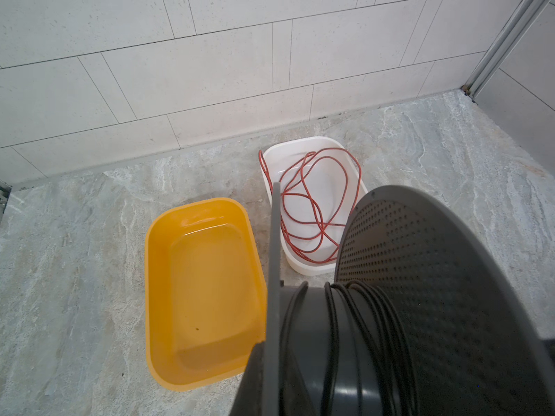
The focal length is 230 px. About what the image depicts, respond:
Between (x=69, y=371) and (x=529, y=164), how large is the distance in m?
0.917

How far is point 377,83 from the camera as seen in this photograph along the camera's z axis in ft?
1.962

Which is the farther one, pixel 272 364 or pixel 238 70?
pixel 238 70

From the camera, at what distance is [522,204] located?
47.6cm

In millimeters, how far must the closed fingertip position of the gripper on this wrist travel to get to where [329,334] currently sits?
31

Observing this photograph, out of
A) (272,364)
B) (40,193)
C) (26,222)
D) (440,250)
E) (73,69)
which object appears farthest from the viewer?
(40,193)

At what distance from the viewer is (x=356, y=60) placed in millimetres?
537

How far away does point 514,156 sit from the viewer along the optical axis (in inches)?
21.22

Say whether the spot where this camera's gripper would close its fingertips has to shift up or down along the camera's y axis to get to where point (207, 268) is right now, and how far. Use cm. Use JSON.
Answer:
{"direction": "down", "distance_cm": 4.1}

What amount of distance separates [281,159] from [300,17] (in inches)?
9.30

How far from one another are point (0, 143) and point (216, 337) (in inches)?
21.48

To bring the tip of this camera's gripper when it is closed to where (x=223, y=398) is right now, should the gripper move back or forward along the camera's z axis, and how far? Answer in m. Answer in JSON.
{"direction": "forward", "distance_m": 0.211}

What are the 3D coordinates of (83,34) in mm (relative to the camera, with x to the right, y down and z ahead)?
(-301, -252, 361)

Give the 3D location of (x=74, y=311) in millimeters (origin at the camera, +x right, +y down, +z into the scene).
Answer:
(-329, 156, 352)

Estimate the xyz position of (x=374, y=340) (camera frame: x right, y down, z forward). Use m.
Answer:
(0.043, 0.056, 0.103)

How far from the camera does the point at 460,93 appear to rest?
0.650m

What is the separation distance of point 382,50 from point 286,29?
0.757ft

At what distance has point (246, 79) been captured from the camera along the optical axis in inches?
19.42

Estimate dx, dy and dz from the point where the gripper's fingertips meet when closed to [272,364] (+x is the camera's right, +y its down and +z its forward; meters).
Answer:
(0.004, -0.018, -0.031)

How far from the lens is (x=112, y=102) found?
1.458 feet

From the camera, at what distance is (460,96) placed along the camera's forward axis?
64.4cm

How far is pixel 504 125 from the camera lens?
63.7cm

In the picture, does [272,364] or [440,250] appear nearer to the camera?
[272,364]

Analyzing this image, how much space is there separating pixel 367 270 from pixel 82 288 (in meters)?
0.457

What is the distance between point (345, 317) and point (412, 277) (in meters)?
0.034

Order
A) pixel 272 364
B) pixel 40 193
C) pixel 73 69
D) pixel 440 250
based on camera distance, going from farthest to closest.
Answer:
pixel 40 193 > pixel 73 69 > pixel 440 250 > pixel 272 364
